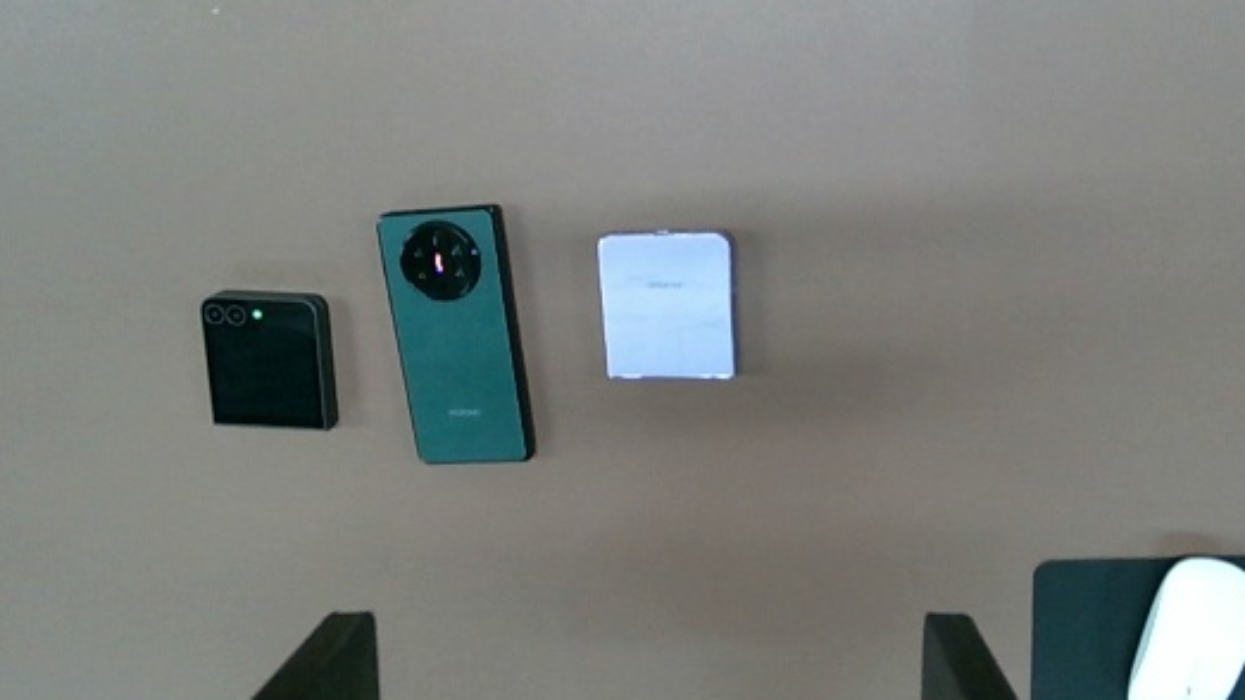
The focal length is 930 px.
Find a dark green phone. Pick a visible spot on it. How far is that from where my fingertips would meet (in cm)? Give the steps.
Where the fingertips would meet: pixel (651, 635), depth ≈ 16.4 cm
Dark green phone: pixel (446, 253), depth ≈ 52.5 cm
Ahead = object depth − fingertip depth = 52.5 − 16.4 = 36.1 cm
Right of the fingertips ≈ -14.0 cm
Down from the fingertips ≈ -8.1 cm
Total distance = √(ahead² + right² + down²) = √(36.1² + (-14.0)² + (-8.1)²) = 39.6 cm
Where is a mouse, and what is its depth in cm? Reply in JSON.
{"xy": [1203, 622], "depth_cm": 54.9}
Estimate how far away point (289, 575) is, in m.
0.605
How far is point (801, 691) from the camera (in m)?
0.601
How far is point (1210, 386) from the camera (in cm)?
52.8
